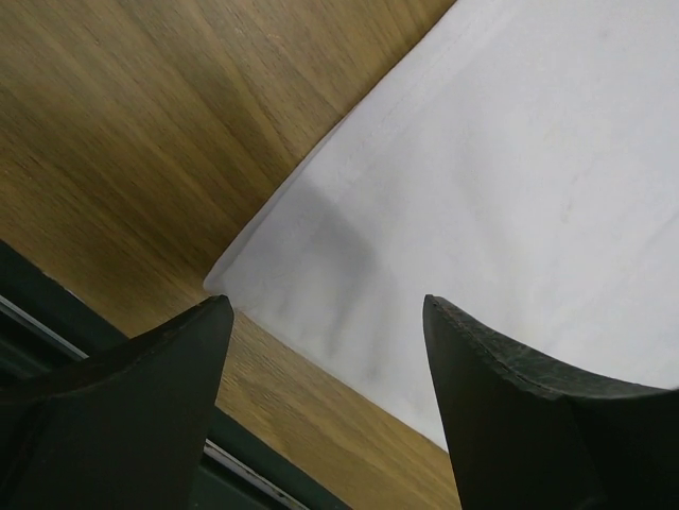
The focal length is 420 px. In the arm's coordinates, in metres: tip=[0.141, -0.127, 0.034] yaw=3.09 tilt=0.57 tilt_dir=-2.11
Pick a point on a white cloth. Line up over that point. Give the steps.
White cloth: at (501, 180)
Going straight down, the gripper lands at: (310, 277)
Gap right in the image ~ 0.085 m
Gap up in the image ~ 0.034 m
Image right, in the arm's axes = (cos(yaw), sin(yaw)) = (cos(3.09), sin(3.09)) = (-0.999, 0.052)
Image up, in the arm's axes = (-sin(yaw), cos(yaw)) = (-0.052, -0.999)
Move = gap right * image right + gap up * image up = 0.085 * (-0.999, 0.052) + 0.034 * (-0.052, -0.999) = (-0.087, -0.030) m
Goal = tip + move = (0.141, -0.127) + (-0.087, -0.030) = (0.054, -0.157) m
Distance to move = sqrt((-0.087)**2 + (-0.030)**2) = 0.092 m
Lined up before the move (within 0.02 m)? 0.092 >= 0.02, so no
